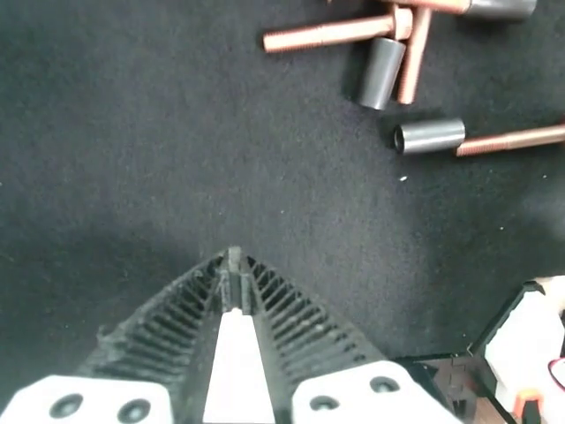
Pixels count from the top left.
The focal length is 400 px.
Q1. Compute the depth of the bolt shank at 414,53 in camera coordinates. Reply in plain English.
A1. The bolt shank at 414,53 lies at roughly 8.4 inches from the camera.

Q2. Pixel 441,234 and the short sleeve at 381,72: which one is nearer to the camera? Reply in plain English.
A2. Between pixel 441,234 and the short sleeve at 381,72, the one closer to the camera is the short sleeve at 381,72.

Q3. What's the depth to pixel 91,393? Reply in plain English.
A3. Relative to the camera, pixel 91,393 sits at a depth of 2.8 inches.

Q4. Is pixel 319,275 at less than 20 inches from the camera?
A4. yes

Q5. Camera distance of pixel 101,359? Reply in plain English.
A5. The range from the camera to pixel 101,359 is 3.2 inches.

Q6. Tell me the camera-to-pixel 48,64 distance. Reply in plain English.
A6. From the lens, pixel 48,64 is about 8.6 inches away.

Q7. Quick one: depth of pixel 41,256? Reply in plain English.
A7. The estimated depth of pixel 41,256 from the camera is 9.6 inches.

